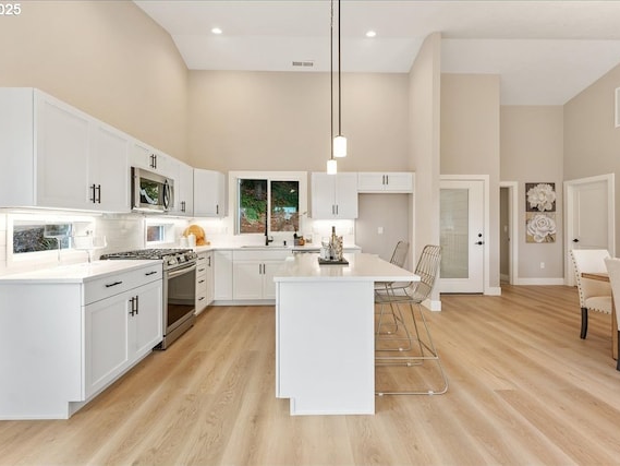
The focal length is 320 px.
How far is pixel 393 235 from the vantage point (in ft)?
18.5

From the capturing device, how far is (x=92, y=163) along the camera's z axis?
8.52 ft

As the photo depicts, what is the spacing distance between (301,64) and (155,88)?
2370mm

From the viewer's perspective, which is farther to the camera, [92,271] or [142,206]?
[142,206]

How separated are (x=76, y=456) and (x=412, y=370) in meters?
2.31

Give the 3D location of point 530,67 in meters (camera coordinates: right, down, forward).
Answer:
(3.83, -2.88, 5.39)

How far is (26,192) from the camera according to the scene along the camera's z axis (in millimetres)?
2076

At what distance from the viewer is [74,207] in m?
2.41

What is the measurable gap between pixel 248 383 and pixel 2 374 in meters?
1.56

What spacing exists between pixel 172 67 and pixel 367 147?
3.36m

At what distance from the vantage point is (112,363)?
2.38 m

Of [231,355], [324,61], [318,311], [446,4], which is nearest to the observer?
[318,311]

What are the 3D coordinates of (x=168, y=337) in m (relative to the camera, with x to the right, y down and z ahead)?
(-1.43, 1.06, 3.25)

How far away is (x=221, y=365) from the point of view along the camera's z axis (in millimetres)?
2833

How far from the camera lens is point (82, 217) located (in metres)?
2.98

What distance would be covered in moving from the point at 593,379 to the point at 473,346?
0.93 meters

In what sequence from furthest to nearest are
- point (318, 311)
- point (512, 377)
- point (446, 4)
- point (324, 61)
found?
point (324, 61)
point (446, 4)
point (512, 377)
point (318, 311)

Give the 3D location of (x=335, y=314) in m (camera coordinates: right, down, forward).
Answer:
(0.17, 0.53, 2.06)

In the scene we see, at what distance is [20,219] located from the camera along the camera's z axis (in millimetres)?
2382

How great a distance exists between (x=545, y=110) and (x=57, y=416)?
27.9 feet

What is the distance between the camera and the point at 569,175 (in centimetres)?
618

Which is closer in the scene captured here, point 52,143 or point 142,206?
point 52,143

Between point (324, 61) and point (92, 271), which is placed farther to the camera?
point (324, 61)
